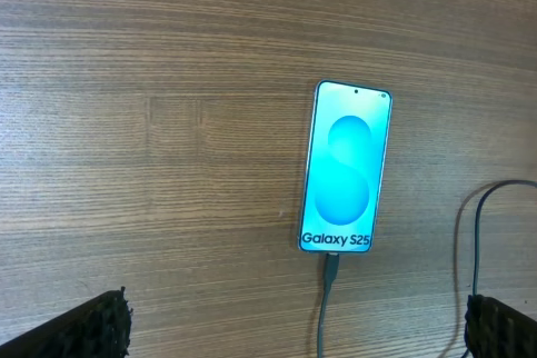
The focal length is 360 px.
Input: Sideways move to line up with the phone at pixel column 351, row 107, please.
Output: Taken left-right from the claw, the phone at pixel column 351, row 107 is located 1.6 inches right.
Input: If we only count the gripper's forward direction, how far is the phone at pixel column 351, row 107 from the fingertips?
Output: Projected onto the approach axis, the distance from the fingertips to the phone at pixel column 351, row 107 comes to 9.2 inches.
